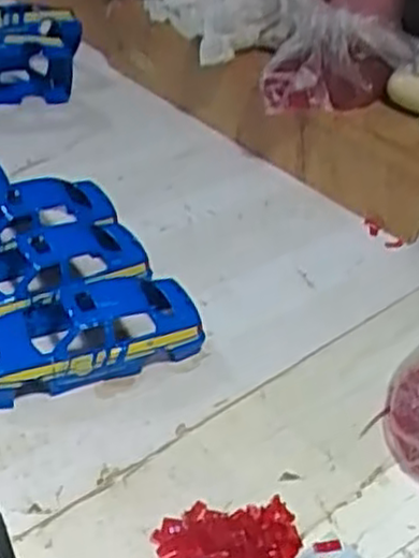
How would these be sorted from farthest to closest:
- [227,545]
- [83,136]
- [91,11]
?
[91,11] > [83,136] > [227,545]

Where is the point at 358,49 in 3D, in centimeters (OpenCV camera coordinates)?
(10.2, -15.7, 57.8)

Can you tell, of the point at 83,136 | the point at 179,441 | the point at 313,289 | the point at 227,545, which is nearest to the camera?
the point at 227,545

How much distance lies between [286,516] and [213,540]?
0.130ft

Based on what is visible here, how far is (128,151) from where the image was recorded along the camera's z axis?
62.6 cm

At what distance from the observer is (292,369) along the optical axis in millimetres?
461

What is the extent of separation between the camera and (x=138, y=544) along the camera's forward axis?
1.180ft

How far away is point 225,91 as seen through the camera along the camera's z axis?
2.154ft

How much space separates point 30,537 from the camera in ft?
1.163

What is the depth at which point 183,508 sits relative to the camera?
377 millimetres

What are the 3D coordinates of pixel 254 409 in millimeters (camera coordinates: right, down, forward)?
(25, 72, 436)

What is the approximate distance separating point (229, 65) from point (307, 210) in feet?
0.450

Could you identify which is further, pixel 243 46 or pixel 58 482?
pixel 243 46

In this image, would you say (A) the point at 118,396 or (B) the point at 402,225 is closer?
(A) the point at 118,396

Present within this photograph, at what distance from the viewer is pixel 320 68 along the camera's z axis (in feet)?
1.891

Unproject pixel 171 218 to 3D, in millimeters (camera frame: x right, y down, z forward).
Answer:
(-27, -42, 565)

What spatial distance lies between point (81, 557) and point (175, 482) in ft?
0.204

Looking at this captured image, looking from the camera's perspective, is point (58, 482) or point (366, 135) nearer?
point (58, 482)

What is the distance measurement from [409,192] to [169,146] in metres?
0.183

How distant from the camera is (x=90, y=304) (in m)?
0.449

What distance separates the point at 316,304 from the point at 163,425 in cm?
14.4

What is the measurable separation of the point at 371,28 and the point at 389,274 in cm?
17.2

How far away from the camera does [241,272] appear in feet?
1.721
